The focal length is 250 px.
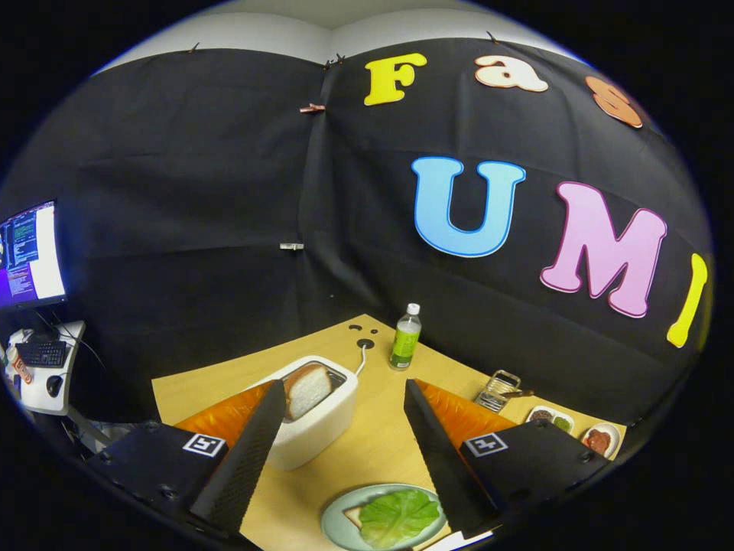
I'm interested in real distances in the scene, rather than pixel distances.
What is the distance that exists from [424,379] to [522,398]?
0.288 metres

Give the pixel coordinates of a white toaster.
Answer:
(314,428)

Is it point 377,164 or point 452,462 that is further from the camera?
point 377,164

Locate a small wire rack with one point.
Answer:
(497, 391)

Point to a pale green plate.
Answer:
[336,518]

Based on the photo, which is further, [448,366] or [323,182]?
[323,182]

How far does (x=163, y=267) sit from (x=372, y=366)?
2.575 feet

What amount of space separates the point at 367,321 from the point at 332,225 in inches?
18.20

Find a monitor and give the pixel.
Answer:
(23,255)

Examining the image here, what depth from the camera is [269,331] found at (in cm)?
105.4

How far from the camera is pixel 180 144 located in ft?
1.850

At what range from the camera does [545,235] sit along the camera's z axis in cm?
49.7

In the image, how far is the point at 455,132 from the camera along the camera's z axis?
586 millimetres

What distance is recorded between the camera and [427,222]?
2.353ft

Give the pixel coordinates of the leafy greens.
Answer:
(400, 516)

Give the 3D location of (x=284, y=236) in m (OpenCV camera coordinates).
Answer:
(-0.344, -0.189, 1.006)

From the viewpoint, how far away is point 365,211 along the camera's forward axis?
0.869 m

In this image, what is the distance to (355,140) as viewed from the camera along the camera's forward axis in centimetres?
83.0

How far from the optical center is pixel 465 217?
637 millimetres

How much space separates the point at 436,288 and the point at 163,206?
95.3cm

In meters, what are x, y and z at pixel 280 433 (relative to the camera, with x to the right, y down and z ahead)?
(-0.104, 0.226, 0.239)

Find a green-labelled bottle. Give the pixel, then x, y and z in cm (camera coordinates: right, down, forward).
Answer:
[404, 337], at (9.6, 17.7, 60.2)

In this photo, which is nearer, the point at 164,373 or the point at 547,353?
the point at 547,353
